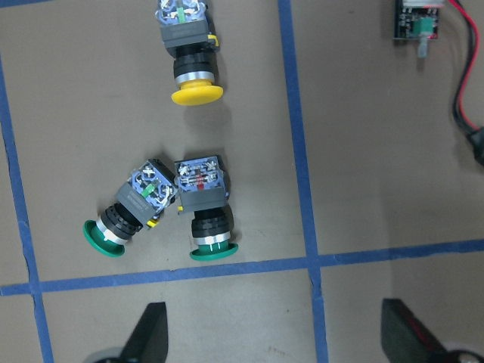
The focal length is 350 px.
What's the tool-frame vertical offset between the gripper's line and the green-capped button at (128, 209)?
0.026 meters up.
Which way is the green-capped button at (128, 209) from the gripper, left or right?
Left.
Is the green-capped button at (128, 209) beyond where the jaws end up after a 0.06 meters advance along their pointing direction? Yes or no?
Yes.
